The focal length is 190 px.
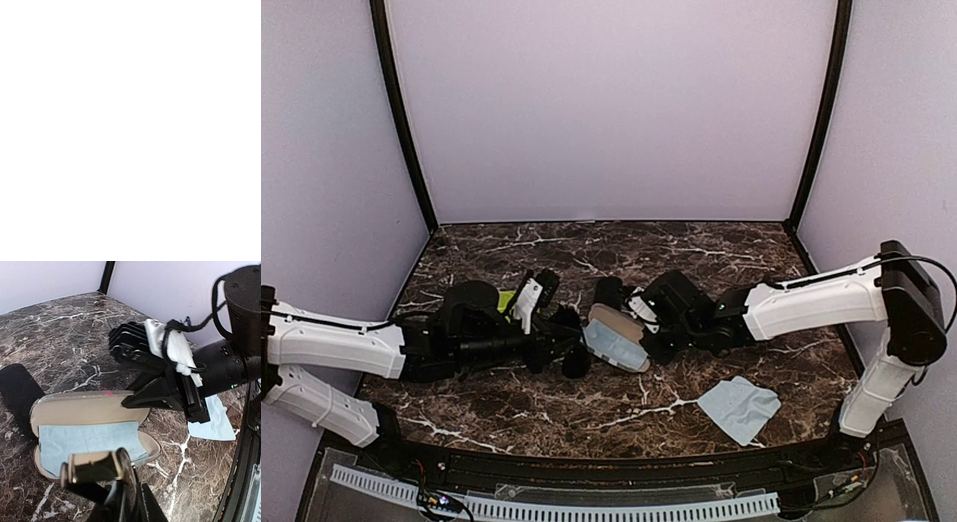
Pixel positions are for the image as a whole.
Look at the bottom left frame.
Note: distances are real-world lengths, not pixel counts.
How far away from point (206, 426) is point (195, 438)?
50 mm

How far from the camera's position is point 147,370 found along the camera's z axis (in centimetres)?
15.8

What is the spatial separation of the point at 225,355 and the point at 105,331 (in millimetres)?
388

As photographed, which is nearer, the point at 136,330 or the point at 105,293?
the point at 136,330

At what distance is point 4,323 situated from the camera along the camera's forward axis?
0.405 meters

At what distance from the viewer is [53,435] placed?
0.662 feet

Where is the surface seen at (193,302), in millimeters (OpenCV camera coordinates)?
(238, -332, 621)

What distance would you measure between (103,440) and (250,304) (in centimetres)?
21.6

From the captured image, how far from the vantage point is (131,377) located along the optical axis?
400 millimetres

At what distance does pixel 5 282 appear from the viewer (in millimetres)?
396

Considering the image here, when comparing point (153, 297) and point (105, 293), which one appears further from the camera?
point (105, 293)

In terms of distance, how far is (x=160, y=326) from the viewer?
0.507 ft

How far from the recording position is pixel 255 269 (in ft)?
0.347

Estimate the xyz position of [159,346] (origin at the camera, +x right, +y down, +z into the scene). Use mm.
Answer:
(23, -35, 140)

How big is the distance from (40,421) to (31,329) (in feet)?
1.101

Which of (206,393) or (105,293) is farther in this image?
(105,293)

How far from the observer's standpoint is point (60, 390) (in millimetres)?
321
